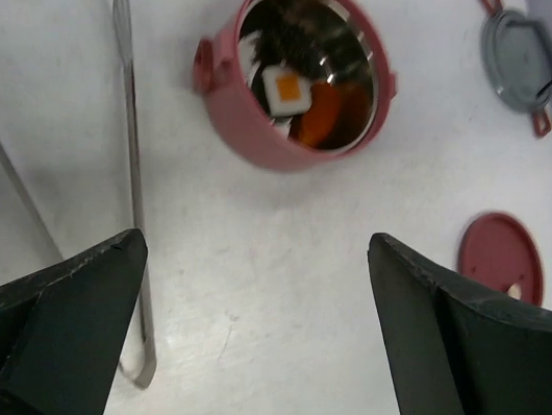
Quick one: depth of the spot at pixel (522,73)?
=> 21.1 inches
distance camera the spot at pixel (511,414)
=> 2.6 inches
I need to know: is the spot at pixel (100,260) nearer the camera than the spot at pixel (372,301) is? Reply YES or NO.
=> YES
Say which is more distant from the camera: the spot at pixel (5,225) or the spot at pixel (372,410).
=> The spot at pixel (372,410)
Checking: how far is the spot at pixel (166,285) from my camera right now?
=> 11.8 inches
